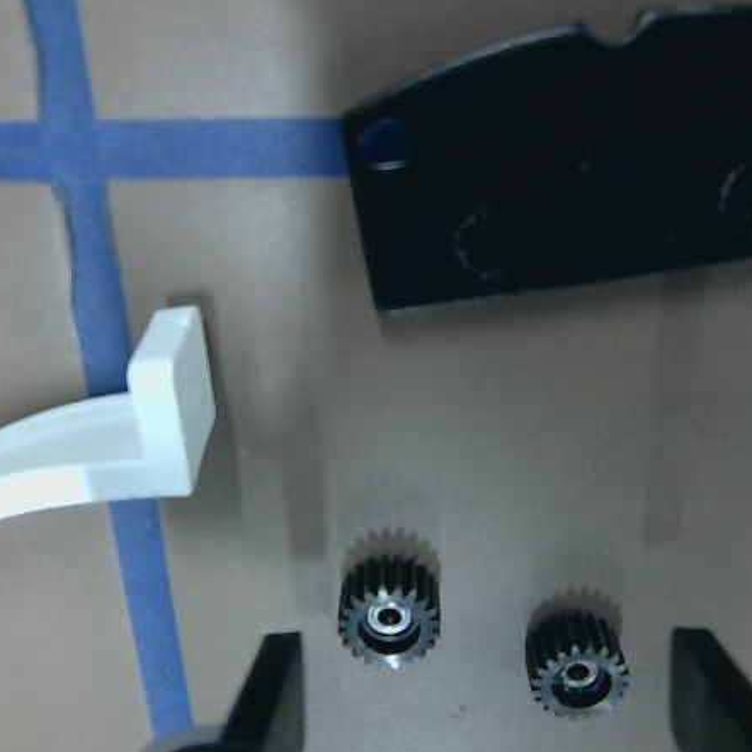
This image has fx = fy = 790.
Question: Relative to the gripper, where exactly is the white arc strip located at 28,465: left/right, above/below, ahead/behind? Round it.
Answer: Left: 0.08 meters, up: 0.04 meters, back: 0.02 meters

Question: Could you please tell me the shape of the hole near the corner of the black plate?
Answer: Round

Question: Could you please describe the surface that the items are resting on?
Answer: The items are resting on a plain brownish-grey surface marked with blue tape.

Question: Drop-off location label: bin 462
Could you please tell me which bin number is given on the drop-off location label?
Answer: The drop-off location label gives bin 462.

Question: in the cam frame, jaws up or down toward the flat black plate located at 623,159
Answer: Up

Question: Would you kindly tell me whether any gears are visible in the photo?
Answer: Yes, there are.

